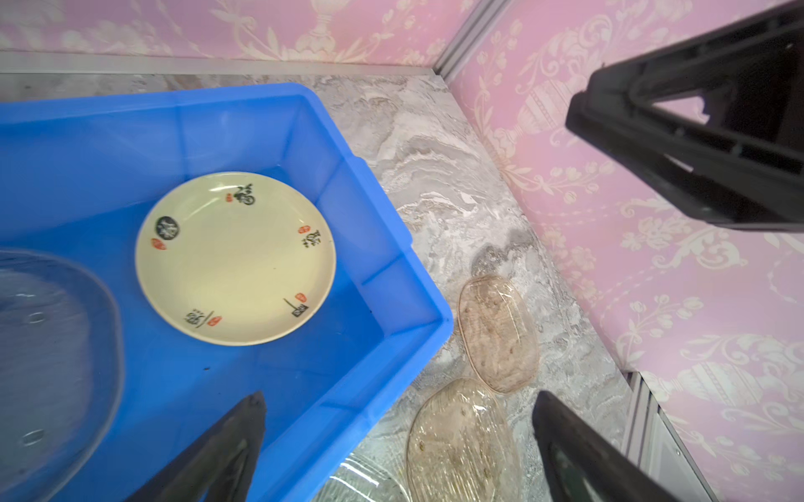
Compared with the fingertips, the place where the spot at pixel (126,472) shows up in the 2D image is lower.
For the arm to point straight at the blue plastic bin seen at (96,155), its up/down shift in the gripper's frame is 6cm up.
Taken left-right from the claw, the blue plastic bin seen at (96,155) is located 19cm left.
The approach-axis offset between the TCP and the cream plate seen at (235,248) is 16cm.
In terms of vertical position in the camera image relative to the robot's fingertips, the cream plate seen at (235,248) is further up.
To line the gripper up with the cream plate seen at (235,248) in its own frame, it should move 14cm left and 3cm down.
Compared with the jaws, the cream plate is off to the left.
